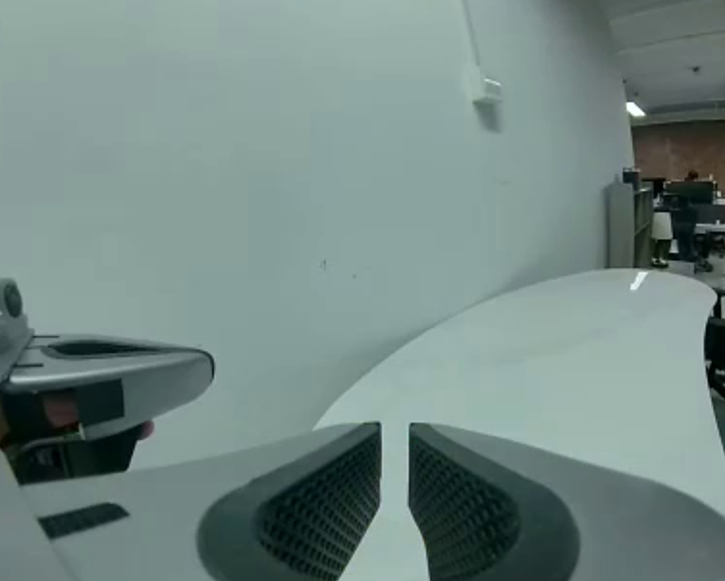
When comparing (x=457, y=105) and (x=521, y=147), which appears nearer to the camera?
(x=457, y=105)

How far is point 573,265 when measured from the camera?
105.7 centimetres

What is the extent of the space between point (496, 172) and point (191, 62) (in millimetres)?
741

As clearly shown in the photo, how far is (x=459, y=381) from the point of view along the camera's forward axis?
0.464m

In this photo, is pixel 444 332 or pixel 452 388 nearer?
pixel 452 388

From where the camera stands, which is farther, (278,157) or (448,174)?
(448,174)

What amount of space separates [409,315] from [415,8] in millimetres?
733

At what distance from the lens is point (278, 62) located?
0.423 m

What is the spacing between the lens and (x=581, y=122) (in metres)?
0.977

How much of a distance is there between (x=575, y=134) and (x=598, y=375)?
3.661ft

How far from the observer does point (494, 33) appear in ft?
2.132

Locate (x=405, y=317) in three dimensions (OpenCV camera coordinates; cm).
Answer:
(9.5, 6.1, 64.0)

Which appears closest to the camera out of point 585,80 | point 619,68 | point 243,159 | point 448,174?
point 243,159

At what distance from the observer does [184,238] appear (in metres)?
0.410

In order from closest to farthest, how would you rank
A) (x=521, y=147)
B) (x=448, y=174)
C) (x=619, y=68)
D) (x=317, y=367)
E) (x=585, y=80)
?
(x=317, y=367), (x=448, y=174), (x=521, y=147), (x=585, y=80), (x=619, y=68)

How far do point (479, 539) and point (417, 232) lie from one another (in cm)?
59.9

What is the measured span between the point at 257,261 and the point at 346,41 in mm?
455

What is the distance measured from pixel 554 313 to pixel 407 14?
789 millimetres

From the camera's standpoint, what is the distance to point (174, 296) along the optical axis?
0.416 m

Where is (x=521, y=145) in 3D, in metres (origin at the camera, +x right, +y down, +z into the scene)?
(0.486, -0.451, 0.767)

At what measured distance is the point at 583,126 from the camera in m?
0.992

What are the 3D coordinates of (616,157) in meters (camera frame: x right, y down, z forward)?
(1.492, -0.795, 1.271)

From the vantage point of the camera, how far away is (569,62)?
893mm
